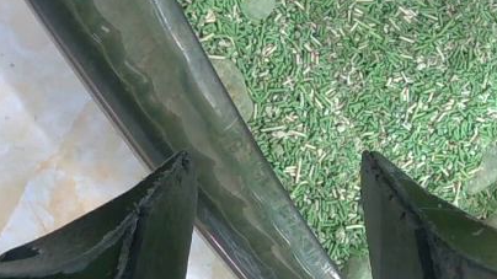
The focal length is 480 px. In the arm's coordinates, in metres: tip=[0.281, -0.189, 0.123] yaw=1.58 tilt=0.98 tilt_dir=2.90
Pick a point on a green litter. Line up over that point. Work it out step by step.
Green litter: at (386, 49)
Going straight down, the gripper lands at: (266, 162)
Offset right in the image ≈ 0.090 m
Offset up in the image ≈ 0.054 m
Image right, in the arm's axes = (cos(yaw), sin(yaw)) = (cos(1.58), sin(1.58)) = (-0.009, 1.000)
Image up, in the arm's axes = (-sin(yaw), cos(yaw)) = (-1.000, -0.009)
Move = offset right × image right + offset up × image up = 0.090 × (-0.009, 1.000) + 0.054 × (-1.000, -0.009) = (-0.055, 0.090) m
Goal = tip + move = (0.281, -0.189) + (-0.055, 0.090) = (0.226, -0.099) m
Distance to move = √((-0.055)² + 0.090²) = 0.105 m
Lined up already (within 0.02 m)? 0.105 ≥ 0.02, so no
